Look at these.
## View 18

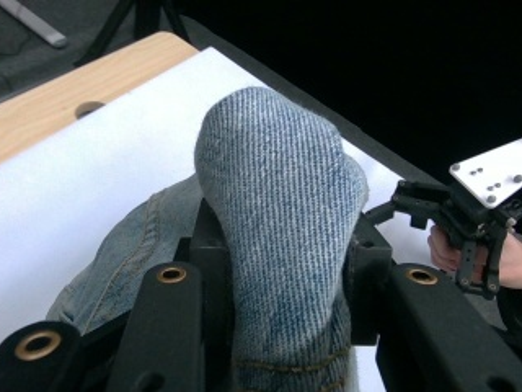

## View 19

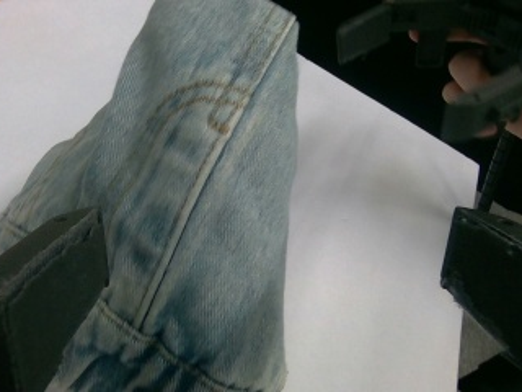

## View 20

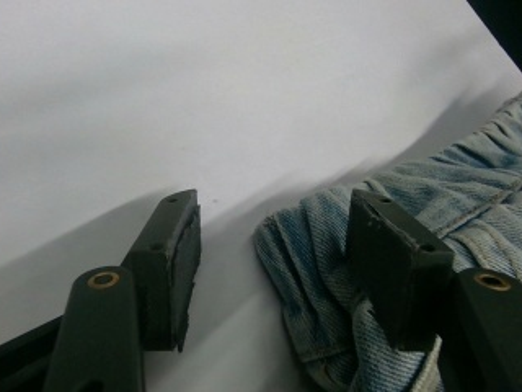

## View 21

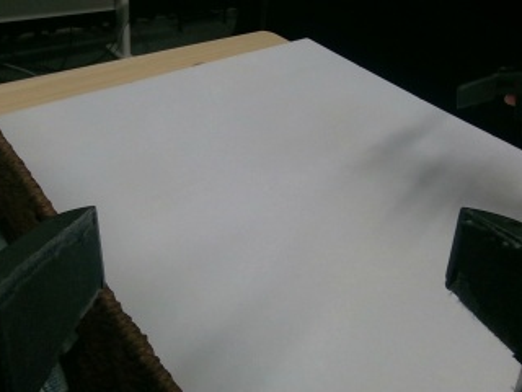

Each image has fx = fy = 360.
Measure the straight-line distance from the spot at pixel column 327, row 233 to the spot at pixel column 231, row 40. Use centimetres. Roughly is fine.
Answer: 49
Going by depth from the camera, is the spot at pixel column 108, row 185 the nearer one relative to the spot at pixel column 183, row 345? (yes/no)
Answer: no
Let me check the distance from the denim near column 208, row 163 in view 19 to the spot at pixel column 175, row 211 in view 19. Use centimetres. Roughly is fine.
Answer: 2
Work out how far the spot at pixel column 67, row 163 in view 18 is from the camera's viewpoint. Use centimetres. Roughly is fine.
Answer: 40
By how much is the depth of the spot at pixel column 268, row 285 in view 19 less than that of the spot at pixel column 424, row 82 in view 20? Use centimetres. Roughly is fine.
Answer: 12
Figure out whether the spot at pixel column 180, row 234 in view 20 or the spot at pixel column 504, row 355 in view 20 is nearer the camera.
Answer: spot at pixel column 504, row 355 in view 20
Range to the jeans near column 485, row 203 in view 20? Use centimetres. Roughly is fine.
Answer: 14
